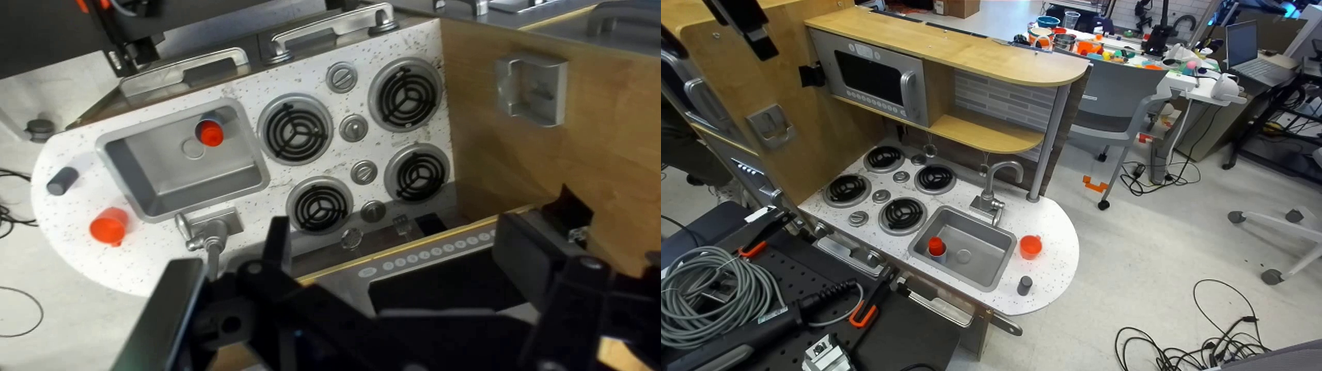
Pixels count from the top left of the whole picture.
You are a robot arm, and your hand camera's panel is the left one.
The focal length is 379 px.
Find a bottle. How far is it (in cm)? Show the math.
Location: (211, 134)
Edges: (195, 128), (222, 128)
Apparent size = 222 - 195 = 27 px
Physical size ≈ 4.5 cm
Depth = focal length * physical size / apparent size = 379 * 4.5 / 27 = 63.2 cm
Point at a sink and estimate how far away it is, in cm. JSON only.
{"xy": [165, 165], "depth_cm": 71.9}
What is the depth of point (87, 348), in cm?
155.3
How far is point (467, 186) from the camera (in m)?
0.714
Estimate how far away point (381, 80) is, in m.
0.631
